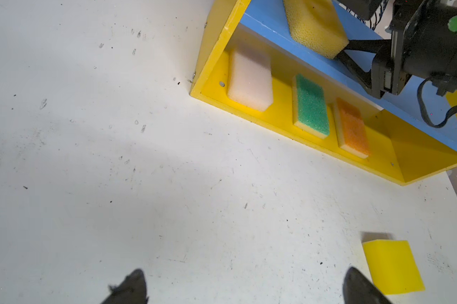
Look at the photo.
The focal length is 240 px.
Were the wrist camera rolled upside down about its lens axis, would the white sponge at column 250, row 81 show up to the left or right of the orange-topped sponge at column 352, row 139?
right
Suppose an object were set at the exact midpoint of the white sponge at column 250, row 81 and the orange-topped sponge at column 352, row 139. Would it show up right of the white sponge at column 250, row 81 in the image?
yes
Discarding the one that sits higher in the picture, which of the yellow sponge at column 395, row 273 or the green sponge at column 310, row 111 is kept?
the yellow sponge
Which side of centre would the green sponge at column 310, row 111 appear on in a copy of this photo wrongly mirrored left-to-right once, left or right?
left
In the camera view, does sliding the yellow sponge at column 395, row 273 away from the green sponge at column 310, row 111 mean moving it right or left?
right
